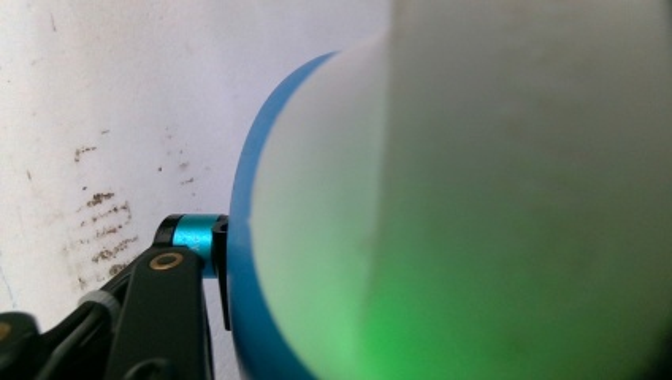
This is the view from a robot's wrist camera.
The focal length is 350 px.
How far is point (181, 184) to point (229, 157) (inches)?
Around 1.3 in.

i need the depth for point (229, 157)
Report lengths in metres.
Around 0.221 m.

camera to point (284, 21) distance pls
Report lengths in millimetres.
Around 241 mm.

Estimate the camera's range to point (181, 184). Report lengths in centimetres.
Around 21.6 cm.

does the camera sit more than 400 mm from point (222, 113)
No.

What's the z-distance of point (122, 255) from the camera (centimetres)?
Around 20.7 cm.

